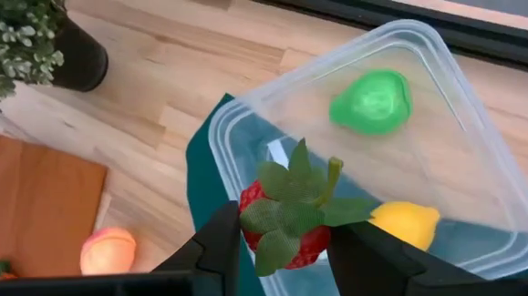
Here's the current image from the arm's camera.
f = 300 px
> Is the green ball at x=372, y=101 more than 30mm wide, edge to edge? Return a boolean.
True
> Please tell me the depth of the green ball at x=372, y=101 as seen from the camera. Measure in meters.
Roughly 0.215m.
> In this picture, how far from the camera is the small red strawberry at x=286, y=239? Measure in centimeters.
It's roughly 8.7cm from the lens.
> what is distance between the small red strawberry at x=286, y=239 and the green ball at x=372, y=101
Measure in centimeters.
Approximately 16.5cm.
